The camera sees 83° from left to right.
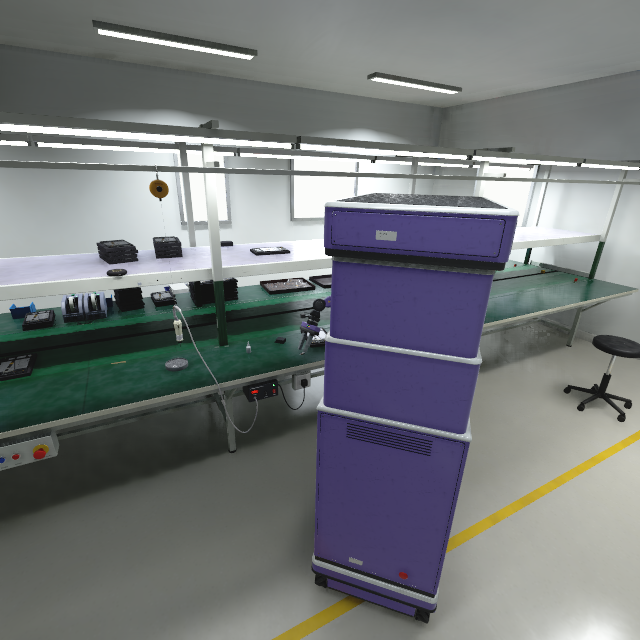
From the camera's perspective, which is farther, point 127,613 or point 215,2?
point 215,2

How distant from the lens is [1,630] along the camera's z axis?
141.7 centimetres

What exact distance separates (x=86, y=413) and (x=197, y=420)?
4.002 feet

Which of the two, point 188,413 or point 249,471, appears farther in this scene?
point 188,413

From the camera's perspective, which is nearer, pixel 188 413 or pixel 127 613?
pixel 127 613

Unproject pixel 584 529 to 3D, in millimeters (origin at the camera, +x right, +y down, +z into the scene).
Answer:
(1389, 1100, 1894)

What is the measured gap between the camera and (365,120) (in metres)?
4.952

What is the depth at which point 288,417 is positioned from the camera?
271.0 centimetres

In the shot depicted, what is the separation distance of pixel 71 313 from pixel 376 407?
7.158 ft

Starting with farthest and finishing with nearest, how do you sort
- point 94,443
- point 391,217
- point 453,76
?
1. point 453,76
2. point 94,443
3. point 391,217

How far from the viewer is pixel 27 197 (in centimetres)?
359.0

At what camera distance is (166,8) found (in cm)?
239.4

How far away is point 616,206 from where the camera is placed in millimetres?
3512

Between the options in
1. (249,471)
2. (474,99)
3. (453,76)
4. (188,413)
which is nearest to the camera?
(249,471)

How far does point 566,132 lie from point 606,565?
13.909 ft

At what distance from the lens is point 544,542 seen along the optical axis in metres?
1.820

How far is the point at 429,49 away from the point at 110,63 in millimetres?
3028

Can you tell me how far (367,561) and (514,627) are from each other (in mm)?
681

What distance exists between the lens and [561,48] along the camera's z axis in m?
2.921

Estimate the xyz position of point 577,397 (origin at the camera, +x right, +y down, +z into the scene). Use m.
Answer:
(2.185, 0.658, 3.059)

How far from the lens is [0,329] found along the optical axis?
223.3 centimetres

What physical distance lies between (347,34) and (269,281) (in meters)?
2.021

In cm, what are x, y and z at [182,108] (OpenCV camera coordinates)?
(-150.1, -230.9, 393.5)
